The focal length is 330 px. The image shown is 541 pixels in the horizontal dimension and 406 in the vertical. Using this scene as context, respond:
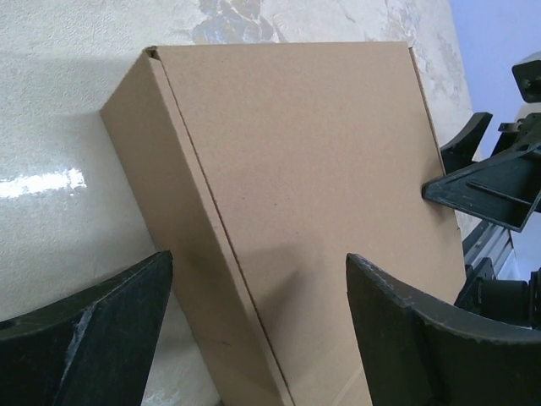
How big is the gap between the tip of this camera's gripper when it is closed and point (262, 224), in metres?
0.017

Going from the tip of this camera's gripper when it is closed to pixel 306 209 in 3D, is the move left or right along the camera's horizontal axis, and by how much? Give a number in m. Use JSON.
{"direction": "right", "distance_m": 0.023}

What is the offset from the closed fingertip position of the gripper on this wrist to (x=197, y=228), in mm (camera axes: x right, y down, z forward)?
(-24, -15, -14)

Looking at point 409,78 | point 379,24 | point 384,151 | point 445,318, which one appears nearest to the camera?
point 445,318

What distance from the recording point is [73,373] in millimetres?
75

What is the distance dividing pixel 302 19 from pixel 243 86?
0.188 m

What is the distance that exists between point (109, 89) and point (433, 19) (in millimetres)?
567

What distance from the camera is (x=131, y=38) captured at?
0.179 meters

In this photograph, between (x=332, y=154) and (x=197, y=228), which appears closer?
(x=197, y=228)

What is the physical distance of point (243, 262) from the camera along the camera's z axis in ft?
0.438

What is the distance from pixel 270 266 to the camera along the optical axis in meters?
0.143

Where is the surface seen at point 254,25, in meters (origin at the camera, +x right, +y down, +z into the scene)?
(-0.017, -0.136, 0.247)

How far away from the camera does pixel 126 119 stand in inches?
5.65

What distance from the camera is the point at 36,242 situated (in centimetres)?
13.9

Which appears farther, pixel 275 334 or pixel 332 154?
pixel 332 154

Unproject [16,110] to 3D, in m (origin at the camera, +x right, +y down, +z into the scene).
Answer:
(-0.112, -0.041, 0.140)

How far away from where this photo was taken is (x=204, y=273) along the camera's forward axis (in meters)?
0.145

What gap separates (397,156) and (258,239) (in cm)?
15.4

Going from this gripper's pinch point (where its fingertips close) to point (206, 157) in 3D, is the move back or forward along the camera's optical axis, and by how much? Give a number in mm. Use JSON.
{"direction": "back", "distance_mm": 21}

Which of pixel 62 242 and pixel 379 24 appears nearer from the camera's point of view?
pixel 62 242

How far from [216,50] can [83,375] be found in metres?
0.124

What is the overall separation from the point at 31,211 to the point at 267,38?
202 millimetres

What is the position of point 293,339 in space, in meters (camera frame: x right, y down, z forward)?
(0.008, 0.060, 0.148)

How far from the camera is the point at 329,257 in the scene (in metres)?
0.174

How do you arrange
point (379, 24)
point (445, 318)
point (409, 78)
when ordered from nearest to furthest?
point (445, 318)
point (409, 78)
point (379, 24)

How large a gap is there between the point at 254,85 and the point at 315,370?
13.6 cm

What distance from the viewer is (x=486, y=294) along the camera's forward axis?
464 millimetres
